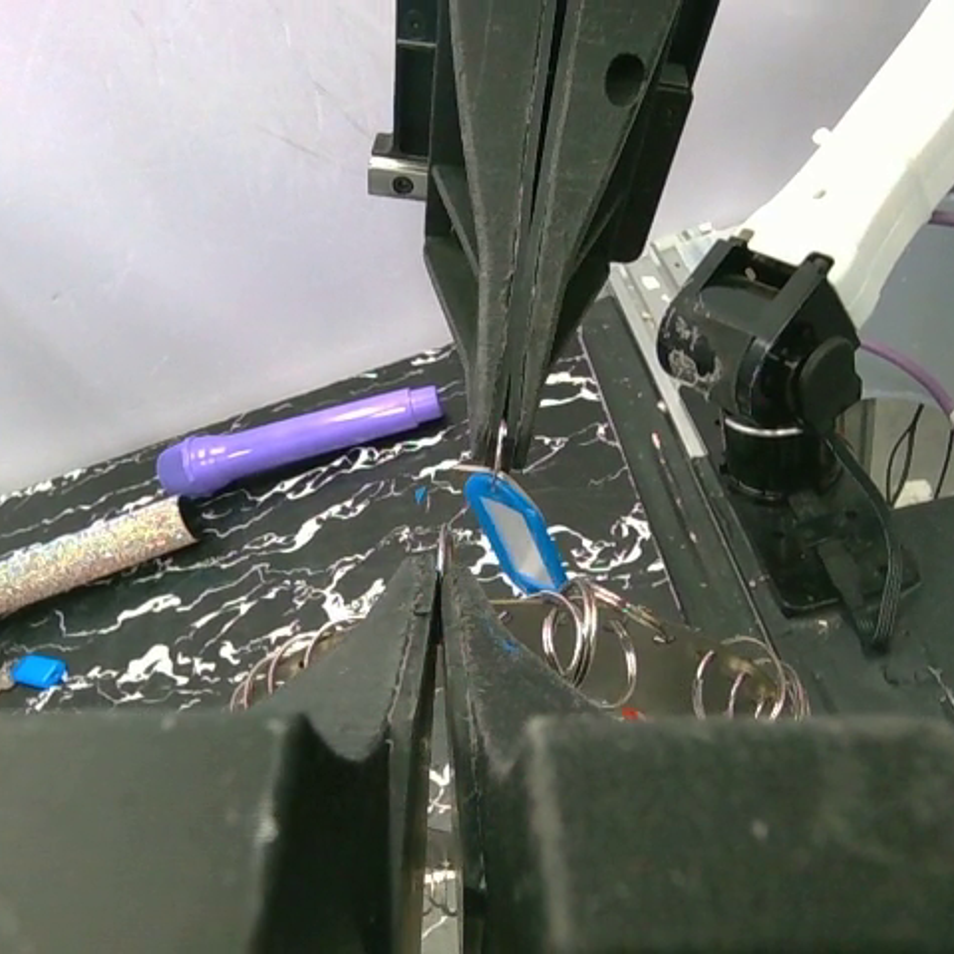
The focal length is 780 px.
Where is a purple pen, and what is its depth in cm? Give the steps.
Position in the image: (199, 466)
Edge pixels: (157, 475), (442, 410)
Size in pixels = √((442 − 157)² + (475 − 410)²) = 292 px
Physical size ≈ 23.4 cm
Distance from the camera = focal length × physical size / size in pixels = 780 × 23.4 / 292 = 62.5 cm
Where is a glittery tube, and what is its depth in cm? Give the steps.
Position in the image: (72, 561)
Edge pixels: (65, 538), (83, 584)
Size in pixels = √((83 − 65)² + (584 − 538)²) = 49 px
Physical size ≈ 3.8 cm
Distance from the camera = focal length × physical size / size in pixels = 780 × 3.8 / 49 = 60.5 cm
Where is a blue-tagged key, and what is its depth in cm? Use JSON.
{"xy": [513, 525], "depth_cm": 18.7}
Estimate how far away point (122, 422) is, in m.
0.745
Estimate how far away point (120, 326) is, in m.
0.672
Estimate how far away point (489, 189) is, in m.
0.158
